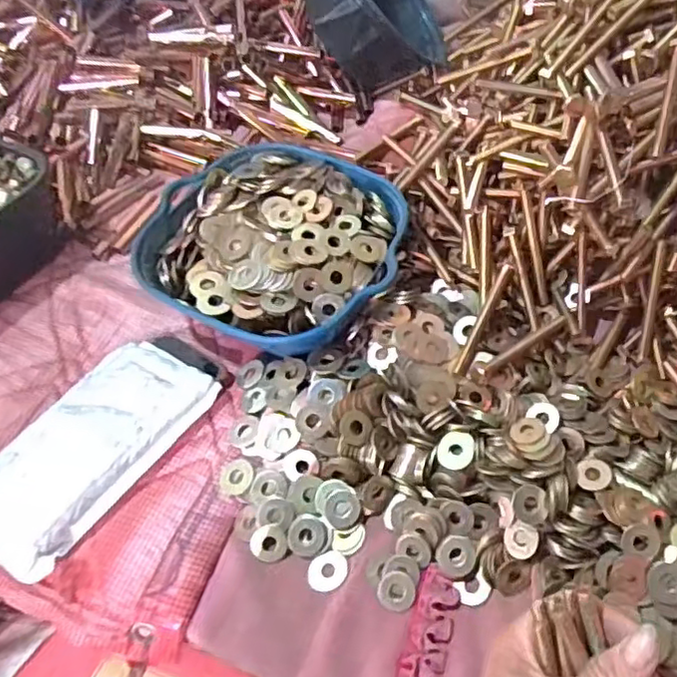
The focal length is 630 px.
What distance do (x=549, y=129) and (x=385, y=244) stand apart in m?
0.166

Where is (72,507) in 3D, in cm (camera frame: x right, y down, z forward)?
(-16.2, 10.8, 46.7)

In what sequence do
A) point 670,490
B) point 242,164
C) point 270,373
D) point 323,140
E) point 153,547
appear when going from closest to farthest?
point 670,490 → point 153,547 → point 270,373 → point 242,164 → point 323,140

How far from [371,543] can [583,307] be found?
0.247 metres

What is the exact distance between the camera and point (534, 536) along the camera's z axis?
40.1 cm

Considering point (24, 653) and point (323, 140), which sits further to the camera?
point (24, 653)

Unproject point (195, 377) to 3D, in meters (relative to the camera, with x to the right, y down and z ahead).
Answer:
(-0.099, 0.028, 0.521)

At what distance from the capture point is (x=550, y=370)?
47.8 centimetres

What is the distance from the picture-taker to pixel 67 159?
2.189ft

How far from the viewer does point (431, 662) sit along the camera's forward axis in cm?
39.5

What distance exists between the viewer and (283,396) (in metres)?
0.493

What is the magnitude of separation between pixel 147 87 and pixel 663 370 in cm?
58.1

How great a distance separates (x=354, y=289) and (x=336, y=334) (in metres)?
0.038

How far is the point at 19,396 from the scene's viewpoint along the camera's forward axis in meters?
0.540

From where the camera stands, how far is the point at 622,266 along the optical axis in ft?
1.511

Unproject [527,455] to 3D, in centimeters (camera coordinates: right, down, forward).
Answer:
(13.3, 8.0, 41.6)

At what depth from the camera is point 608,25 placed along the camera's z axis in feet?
1.525

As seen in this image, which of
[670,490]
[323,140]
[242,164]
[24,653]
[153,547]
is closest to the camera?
[670,490]

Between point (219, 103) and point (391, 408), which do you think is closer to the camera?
point (391, 408)

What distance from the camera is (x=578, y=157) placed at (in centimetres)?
42.6

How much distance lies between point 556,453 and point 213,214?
12.90 inches

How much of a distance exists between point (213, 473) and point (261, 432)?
0.042 m

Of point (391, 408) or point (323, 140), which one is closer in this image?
point (391, 408)
